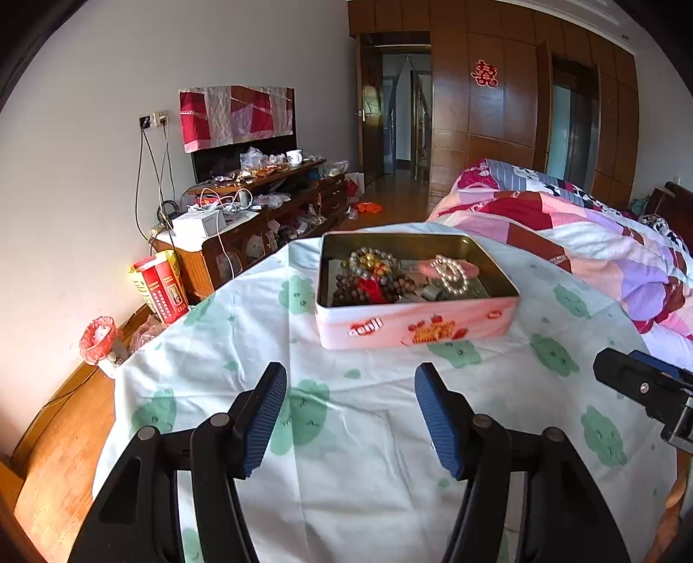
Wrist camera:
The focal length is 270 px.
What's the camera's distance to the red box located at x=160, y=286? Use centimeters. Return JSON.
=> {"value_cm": 103.6}
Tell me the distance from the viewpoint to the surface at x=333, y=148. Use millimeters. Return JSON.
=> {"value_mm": 2450}
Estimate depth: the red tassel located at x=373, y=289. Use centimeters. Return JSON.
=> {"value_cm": 26.1}
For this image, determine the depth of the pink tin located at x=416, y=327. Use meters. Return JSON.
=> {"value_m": 0.231}
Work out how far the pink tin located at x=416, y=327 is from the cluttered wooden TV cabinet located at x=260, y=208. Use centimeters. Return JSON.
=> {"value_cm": 122.4}
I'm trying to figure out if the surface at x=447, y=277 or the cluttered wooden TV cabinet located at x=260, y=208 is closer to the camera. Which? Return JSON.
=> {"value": "surface at x=447, y=277"}
